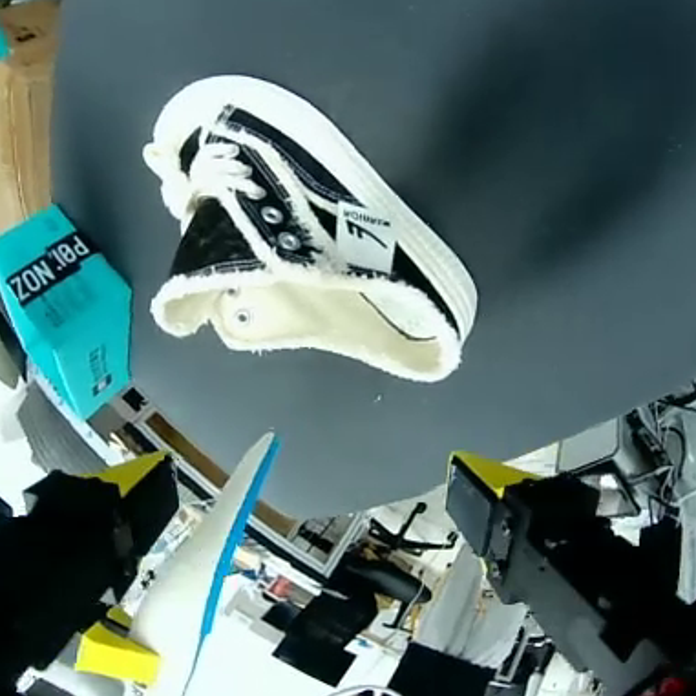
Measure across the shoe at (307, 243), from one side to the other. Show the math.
Actual size ≈ 14.4 cm
Edge pixels: (290, 348), (328, 121)
Size in the image = √((328 − 290)² + (348 − 121)²) = 230 px
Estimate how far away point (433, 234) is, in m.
0.227
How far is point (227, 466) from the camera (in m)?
0.723
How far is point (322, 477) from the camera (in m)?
0.511
